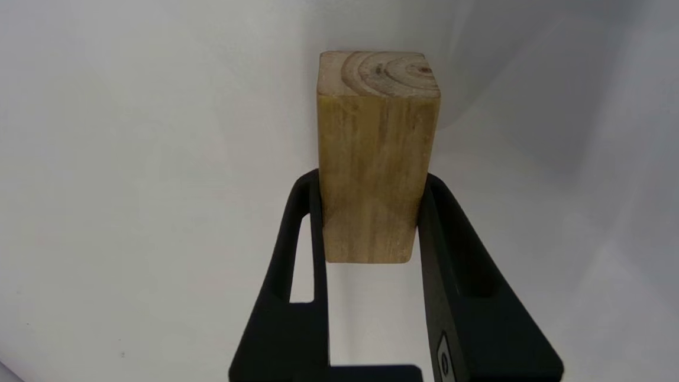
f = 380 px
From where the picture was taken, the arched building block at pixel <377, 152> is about 10 centimeters away.
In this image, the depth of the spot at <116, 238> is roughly 20 centimeters.
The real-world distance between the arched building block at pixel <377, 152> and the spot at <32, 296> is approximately 29 centimeters.
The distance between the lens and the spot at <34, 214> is 20 centimeters.
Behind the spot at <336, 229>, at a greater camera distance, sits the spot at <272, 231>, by 6 centimeters.
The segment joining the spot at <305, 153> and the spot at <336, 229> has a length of 4 centimeters.
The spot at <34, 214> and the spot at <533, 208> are 24 centimeters apart.
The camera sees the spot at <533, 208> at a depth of 14 centimeters.
